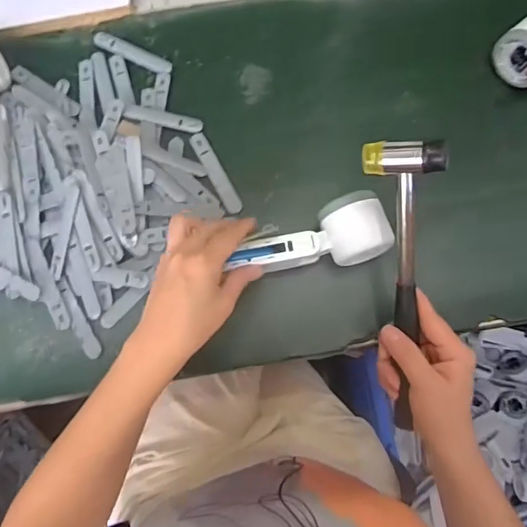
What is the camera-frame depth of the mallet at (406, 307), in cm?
39.3
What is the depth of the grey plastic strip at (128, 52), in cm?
53.5
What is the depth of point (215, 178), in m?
0.495
